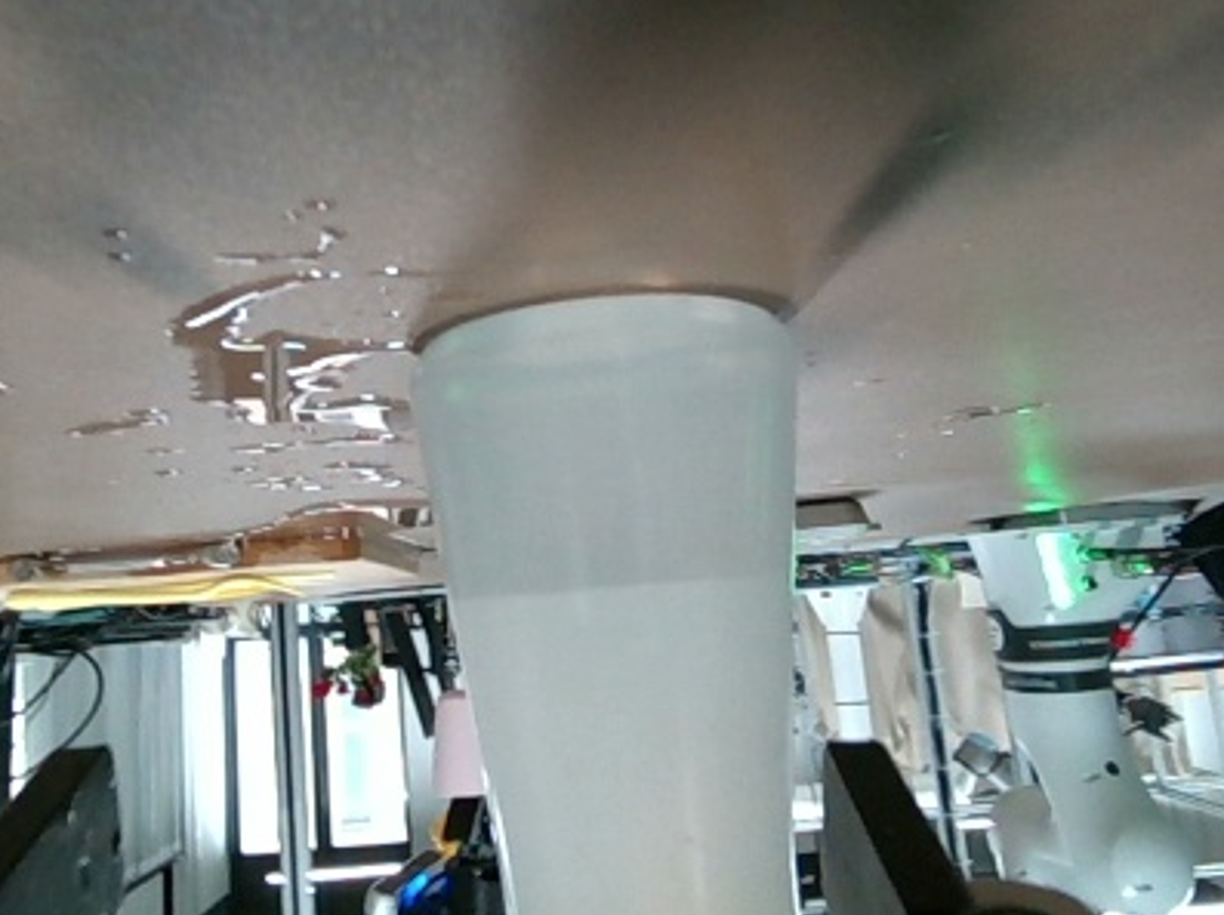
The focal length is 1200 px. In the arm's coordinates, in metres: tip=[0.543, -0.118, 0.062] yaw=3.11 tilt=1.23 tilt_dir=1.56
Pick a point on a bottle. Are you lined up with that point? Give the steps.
Bottle: at (612, 630)
Where the gripper would land if lowered straight down: (449, 283)
Offset right in the image ≈ 0.021 m
Offset up in the image ≈ -0.018 m
Image right, in the arm's axes = (cos(yaw), sin(yaw)) = (cos(3.11), sin(3.11)) = (-1.000, 0.032)
Image up, in the arm's axes = (-sin(yaw), cos(yaw)) = (-0.032, -1.000)
Move = offset right × image right + offset up × image up = 0.021 × (-1.000, 0.032) + (-0.018) × (-0.032, -1.000) = (-0.020, 0.019) m
Goal = tip + move = (0.543, -0.118) + (-0.020, 0.019) = (0.523, -0.099) m
Length of the move = √((-0.020)² + 0.019²) = 0.028 m
Lined up (within 0.02 m)? 0.028 ≥ 0.02, so no
